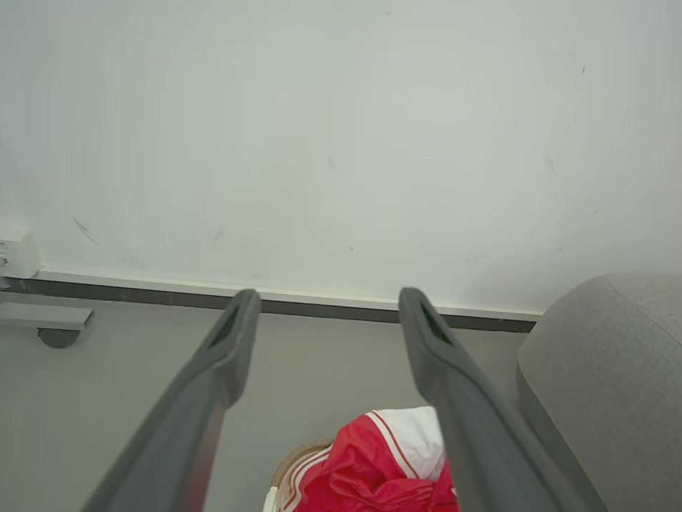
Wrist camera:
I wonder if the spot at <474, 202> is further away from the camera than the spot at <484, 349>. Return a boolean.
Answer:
false
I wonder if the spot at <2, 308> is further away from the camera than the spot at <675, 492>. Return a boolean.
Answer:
true
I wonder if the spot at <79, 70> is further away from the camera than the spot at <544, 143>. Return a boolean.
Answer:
false
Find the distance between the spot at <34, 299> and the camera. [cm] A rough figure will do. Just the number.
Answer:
69
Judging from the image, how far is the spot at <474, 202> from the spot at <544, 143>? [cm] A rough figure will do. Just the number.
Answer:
16
